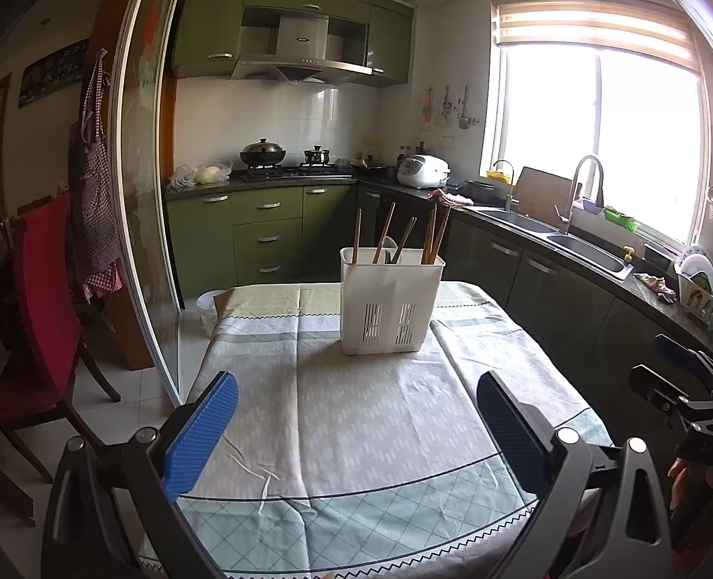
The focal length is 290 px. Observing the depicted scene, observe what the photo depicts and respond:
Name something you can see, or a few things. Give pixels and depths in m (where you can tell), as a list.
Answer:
- white slotted utensil holder (391,302): 0.406 m
- pale patterned cloth (372,409): 0.353 m
- red chair (38,306)

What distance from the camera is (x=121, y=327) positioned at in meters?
1.045

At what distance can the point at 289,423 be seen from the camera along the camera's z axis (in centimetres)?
32.3

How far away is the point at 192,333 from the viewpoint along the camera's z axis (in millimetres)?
1509

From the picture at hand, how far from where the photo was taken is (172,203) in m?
1.376

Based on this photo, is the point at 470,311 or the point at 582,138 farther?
the point at 582,138

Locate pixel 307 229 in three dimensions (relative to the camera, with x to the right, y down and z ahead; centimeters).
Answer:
(-32.8, -40.0, 190.2)

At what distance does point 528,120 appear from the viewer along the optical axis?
52.16 inches

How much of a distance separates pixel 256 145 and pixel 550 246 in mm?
1757

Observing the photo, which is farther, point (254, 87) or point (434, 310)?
point (254, 87)

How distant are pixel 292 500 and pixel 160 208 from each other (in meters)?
1.595

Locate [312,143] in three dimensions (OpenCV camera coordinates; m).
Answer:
(-0.358, -1.182, 2.124)

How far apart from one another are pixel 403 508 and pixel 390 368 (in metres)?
0.219

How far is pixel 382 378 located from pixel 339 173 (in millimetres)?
1821

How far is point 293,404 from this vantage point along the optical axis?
350 mm

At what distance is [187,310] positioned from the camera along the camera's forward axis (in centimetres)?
168.8

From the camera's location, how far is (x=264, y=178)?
1660 millimetres

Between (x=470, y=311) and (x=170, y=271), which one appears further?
(x=170, y=271)
